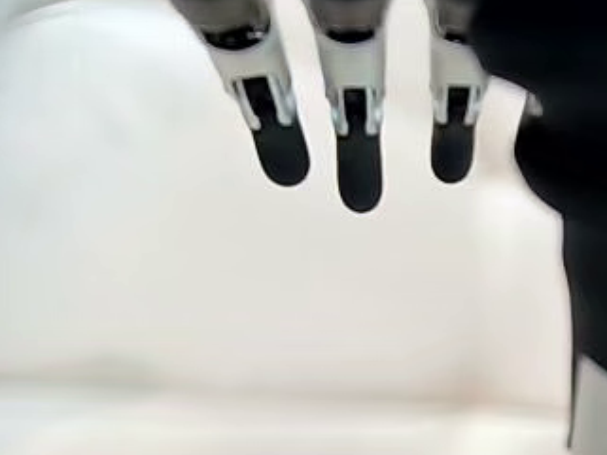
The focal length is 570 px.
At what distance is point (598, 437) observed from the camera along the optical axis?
2.55 inches

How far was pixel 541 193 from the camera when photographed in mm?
63

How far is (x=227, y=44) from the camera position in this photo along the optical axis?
0.14 meters

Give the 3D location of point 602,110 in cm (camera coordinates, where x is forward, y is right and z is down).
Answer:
(5.4, 2.9, -1.2)

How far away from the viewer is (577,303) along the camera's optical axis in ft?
0.21

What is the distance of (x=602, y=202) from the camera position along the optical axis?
5.5 cm

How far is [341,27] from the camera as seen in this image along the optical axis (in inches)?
4.73

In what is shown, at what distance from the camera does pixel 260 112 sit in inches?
6.43

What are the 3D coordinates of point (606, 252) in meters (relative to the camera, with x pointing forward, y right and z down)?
(0.056, 0.032, 0.002)

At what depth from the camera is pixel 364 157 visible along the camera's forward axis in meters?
0.17

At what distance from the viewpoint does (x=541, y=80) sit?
0.06 metres
